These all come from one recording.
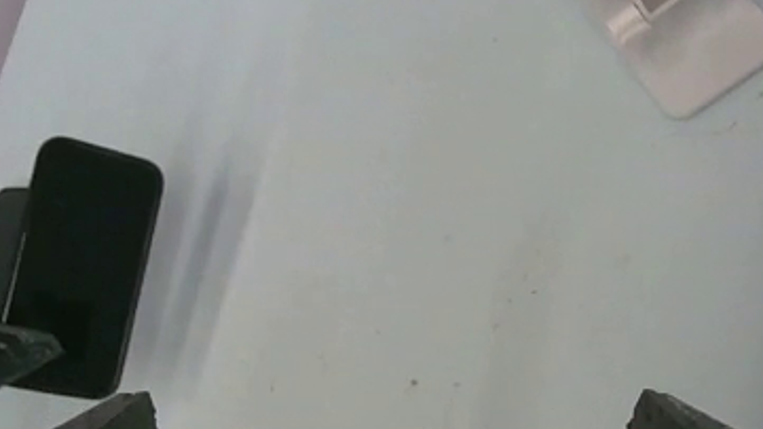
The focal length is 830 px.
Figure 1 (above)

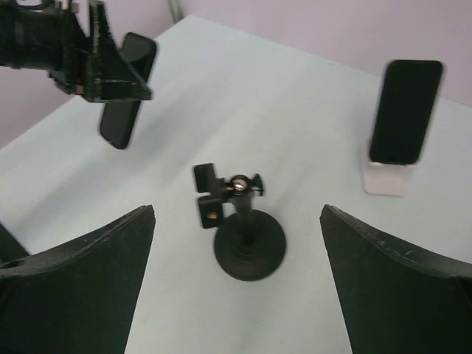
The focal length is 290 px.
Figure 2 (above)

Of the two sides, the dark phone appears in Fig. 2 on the right.
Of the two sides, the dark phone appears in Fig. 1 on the left.
